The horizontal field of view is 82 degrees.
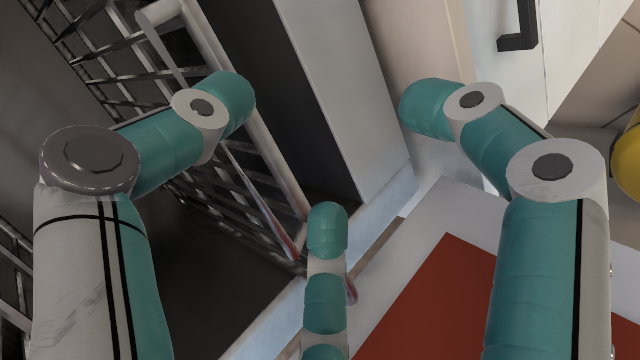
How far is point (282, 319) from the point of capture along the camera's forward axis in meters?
0.242

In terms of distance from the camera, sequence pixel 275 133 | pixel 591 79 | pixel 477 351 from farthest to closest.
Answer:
pixel 591 79
pixel 275 133
pixel 477 351

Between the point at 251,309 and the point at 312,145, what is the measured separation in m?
0.121

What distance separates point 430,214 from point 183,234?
0.226 m

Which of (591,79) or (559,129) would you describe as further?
(559,129)

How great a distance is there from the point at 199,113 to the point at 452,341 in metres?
0.183

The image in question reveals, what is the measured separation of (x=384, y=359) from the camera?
0.658ft

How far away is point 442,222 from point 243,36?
0.183m

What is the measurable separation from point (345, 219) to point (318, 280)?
2.4cm

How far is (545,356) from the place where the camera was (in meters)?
0.047

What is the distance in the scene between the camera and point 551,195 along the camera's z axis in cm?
6.1

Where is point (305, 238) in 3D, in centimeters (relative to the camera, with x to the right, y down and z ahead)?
(-0.6, 2.6, 16.2)

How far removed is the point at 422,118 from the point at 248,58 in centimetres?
18.9

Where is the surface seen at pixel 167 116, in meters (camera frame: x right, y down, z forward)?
(-0.033, -0.014, 0.079)

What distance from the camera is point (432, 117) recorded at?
9.5 cm

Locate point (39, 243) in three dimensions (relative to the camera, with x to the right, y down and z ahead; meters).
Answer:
(-0.042, 0.009, 0.055)

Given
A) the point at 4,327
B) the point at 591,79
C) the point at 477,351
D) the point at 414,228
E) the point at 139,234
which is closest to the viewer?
the point at 139,234

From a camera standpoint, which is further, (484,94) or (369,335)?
(369,335)

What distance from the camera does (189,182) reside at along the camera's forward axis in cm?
29.0

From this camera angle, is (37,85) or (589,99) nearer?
(37,85)

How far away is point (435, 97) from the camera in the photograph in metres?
0.094

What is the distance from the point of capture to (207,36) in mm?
123

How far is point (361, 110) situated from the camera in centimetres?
25.6
